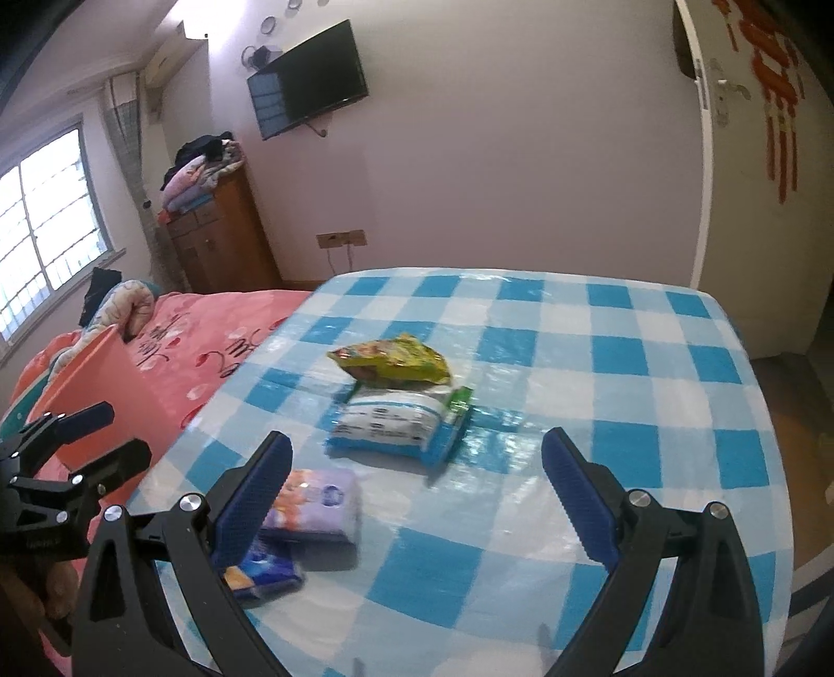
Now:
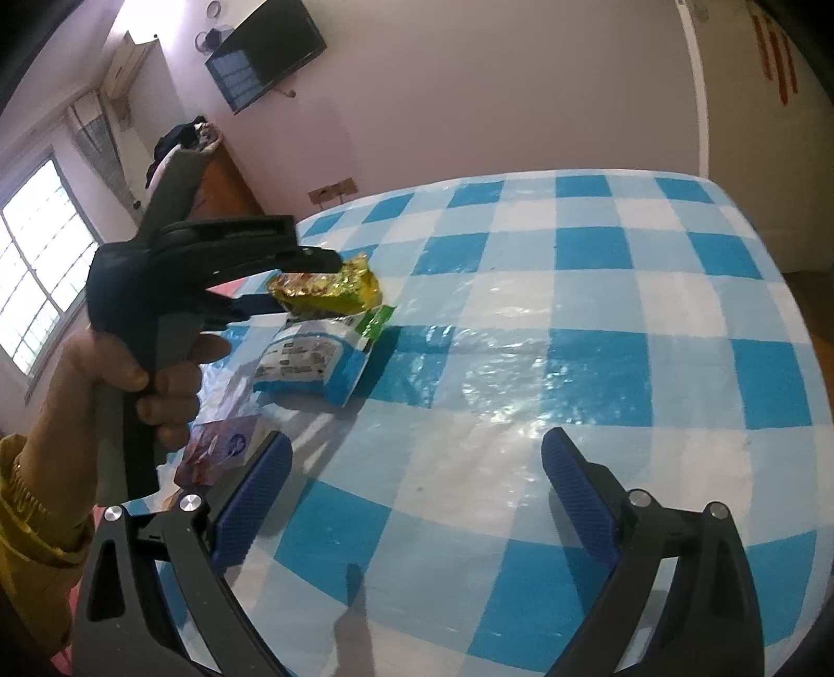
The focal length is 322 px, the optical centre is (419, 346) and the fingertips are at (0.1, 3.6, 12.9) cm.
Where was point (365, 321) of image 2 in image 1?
[453, 400]
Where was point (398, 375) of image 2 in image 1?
[479, 447]
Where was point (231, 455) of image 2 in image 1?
[327, 506]
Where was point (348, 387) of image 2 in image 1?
[441, 454]
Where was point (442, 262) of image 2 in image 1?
[500, 352]
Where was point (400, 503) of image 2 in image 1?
[491, 545]
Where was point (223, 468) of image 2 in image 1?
[318, 518]
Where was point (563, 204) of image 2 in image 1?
[596, 313]
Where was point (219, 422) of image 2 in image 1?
[300, 471]
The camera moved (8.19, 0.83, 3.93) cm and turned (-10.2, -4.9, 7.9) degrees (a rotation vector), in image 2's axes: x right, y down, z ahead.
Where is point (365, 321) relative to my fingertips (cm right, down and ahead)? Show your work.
Match in image 1: (453, 400)
Lens distortion: small
Without the rotation = (453, 400) rotated by (10.2, 4.9, -7.9) degrees = (484, 336)
Disparity in x = 484 − 365 = 119 px
Pixels from centre = 484 − 419 = 65 px
Depth = (focal length × move right − pixels from centre × move ahead) ÷ disparity = (322 × 8.19 − 65 × 3.93) ÷ 119 = (2637.18 − 255.45) ÷ 119 = 2381.73 ÷ 119 = 20.0 cm
Right of the camera = (x − centre x) × depth ÷ focal length = (365 − 419) × 20.0 ÷ 322 = -3.4 cm
Down from the camera = (y − centre y) × depth ÷ focal length = (321 − 346) × 20.0 ÷ 322 = -1.6 cm
Offset = (right, down, depth) − fingertips = (-3.4, -1.6, 20.0) − (0.1, 3.6, 12.9) = (-3.5, -5.2, 7.1) cm
Is that point where the fingertips would close? no
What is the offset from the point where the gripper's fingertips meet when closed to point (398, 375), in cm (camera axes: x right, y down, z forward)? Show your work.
Match in image 1: (479, 447)
Lens distortion: small
Without the rotation = (479, 447) rotated by (10.2, 4.9, -7.9) degrees = (515, 378)
Disparity in x = 515 − 398 = 117 px
Pixels from centre = 515 − 419 = 96 px
Depth = (focal length × move right − pixels from centre × move ahead) ÷ disparity = (322 × 8.19 − 96 × 3.93) ÷ 117 = (2637.18 − 377.28) ÷ 117 = 2259.9 ÷ 117 = 19.3 cm
Right of the camera = (x − centre x) × depth ÷ focal length = (398 − 419) × 19.3 ÷ 322 = -1.3 cm
Down from the camera = (y − centre y) × depth ÷ focal length = (375 − 346) × 19.3 ÷ 322 = 1.7 cm
Offset = (right, down, depth) − fingertips = (-1.3, 1.7, 19.3) − (0.1, 3.6, 12.9) = (-1.4, -1.9, 6.4) cm
Is that point where the fingertips would close? no
